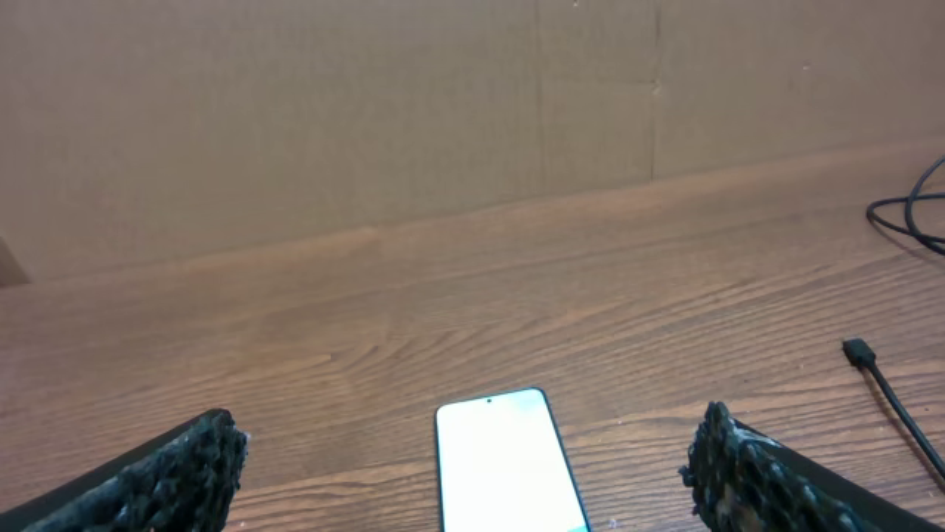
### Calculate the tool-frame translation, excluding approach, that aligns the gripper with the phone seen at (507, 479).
Move 1.9 cm right and 15.4 cm down.

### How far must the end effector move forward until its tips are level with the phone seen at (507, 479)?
Estimated 11.9 cm.

